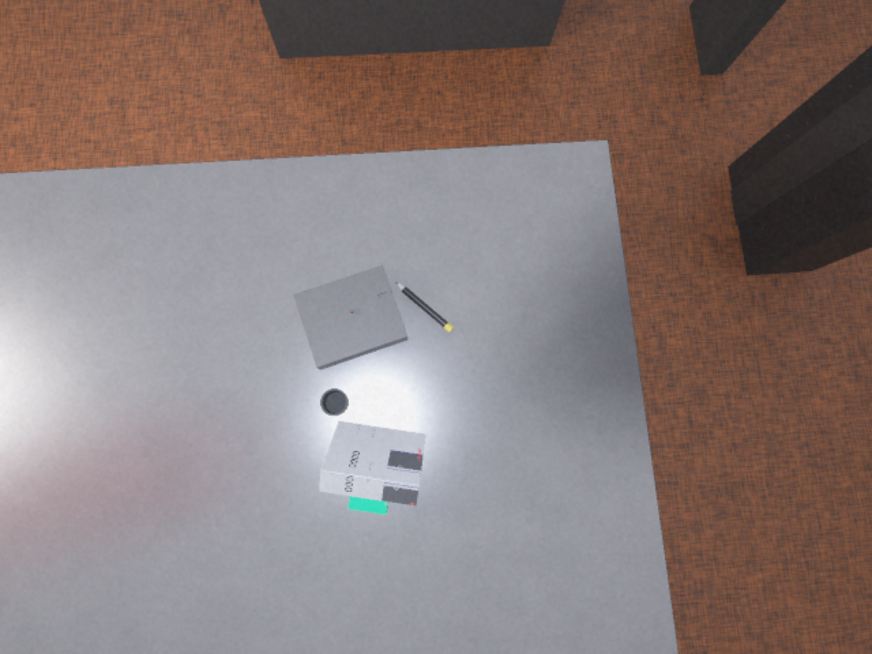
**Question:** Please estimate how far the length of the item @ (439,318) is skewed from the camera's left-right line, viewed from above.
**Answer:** 41°

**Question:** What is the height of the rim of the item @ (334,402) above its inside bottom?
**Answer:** 2.3 cm

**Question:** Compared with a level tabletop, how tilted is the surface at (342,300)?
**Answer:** 0°

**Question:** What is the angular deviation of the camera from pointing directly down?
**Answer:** 10°

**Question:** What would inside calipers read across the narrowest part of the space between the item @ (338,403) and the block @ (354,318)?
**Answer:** 3.5 cm

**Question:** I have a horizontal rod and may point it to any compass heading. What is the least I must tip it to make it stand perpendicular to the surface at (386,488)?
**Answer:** 54°

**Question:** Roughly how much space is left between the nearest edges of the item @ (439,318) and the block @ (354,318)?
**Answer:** 1.1 cm

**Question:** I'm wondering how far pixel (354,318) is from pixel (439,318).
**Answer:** 13.0 cm

